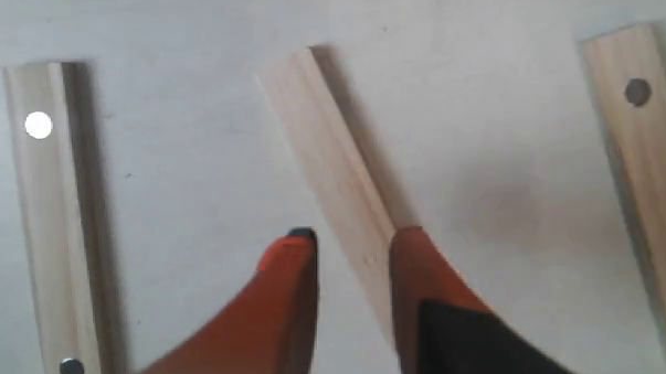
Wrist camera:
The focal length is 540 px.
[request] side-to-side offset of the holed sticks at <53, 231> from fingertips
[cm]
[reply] 8.6 cm left.
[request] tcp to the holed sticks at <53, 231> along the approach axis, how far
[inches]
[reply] 1.3 in.
